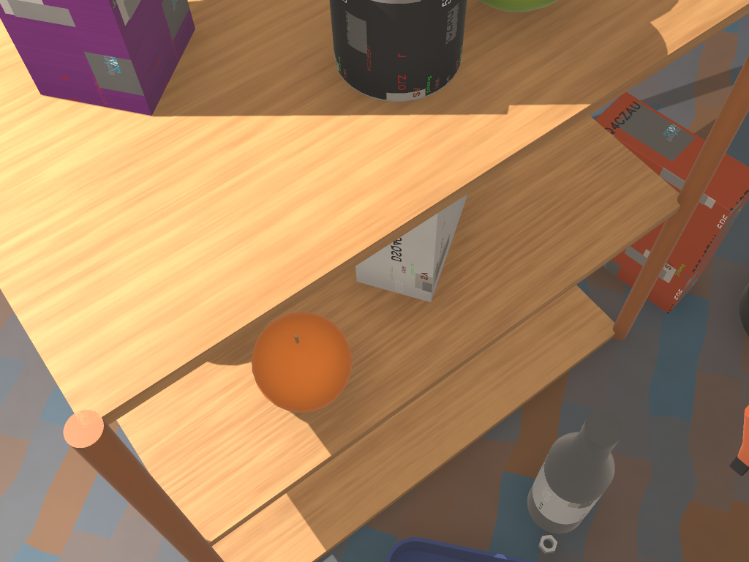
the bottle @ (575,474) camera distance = 28.7 in
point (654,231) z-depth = 35.6 in
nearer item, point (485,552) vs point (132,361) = point (132,361)
